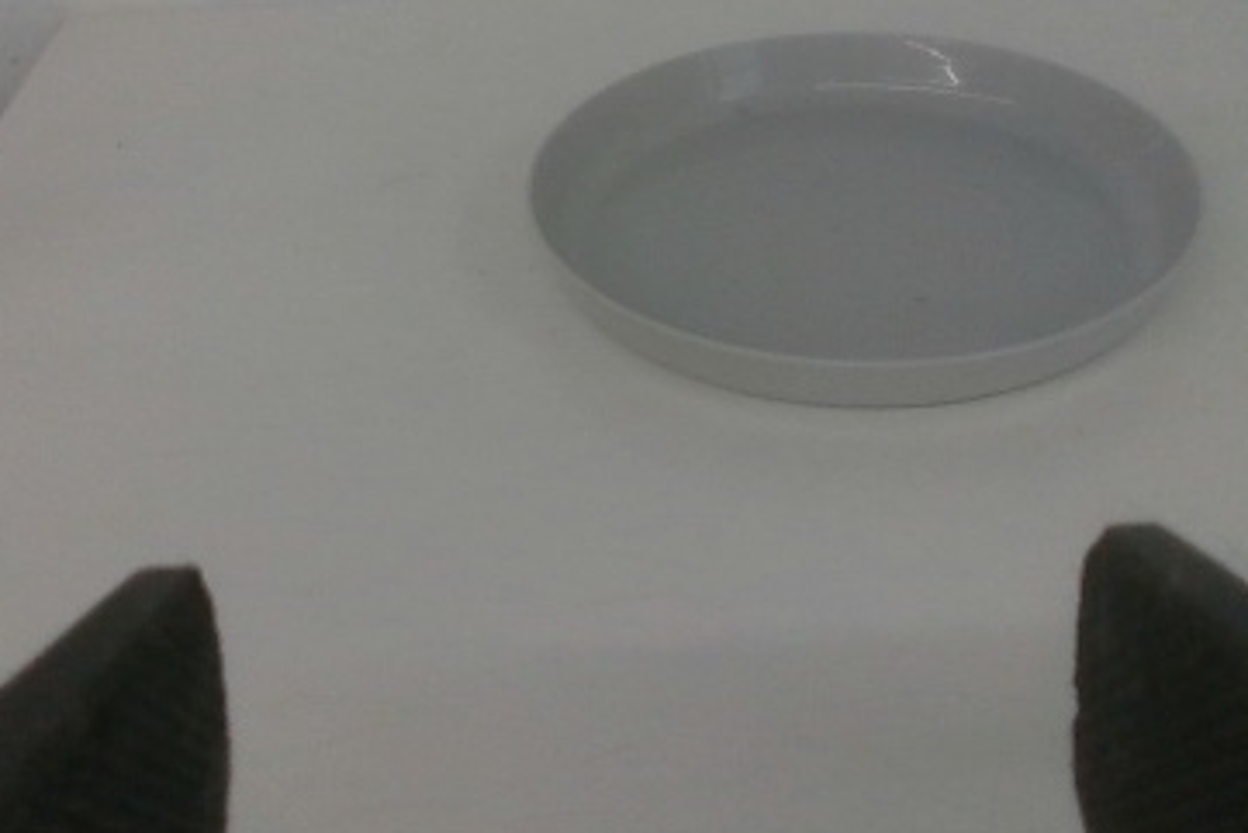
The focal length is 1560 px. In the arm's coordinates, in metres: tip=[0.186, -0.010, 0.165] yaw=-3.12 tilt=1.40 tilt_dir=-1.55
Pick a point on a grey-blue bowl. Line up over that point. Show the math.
Grey-blue bowl: at (872, 209)
Where the gripper would land: below the picture
Offset right in the picture ~ 0.074 m
Offset up in the picture ~ 0.321 m
Picture right, in the arm's axes = (cos(yaw), sin(yaw)) = (cos(-3.12), sin(-3.12)) = (-1.000, -0.022)
Picture up, in the arm's axes = (-sin(yaw), cos(yaw)) = (0.022, -1.000)
Move = offset right * picture right + offset up * picture up = 0.074 * (-1.000, -0.022) + 0.321 * (0.022, -1.000) = (-0.067, -0.323) m
Target = tip + move = (0.186, -0.010) + (-0.067, -0.323) = (0.119, -0.333) m
Length of the move = sqrt((-0.067)**2 + (-0.323)**2) = 0.330 m
Lined up already (within 0.02 m)? 0.330 >= 0.02, so no
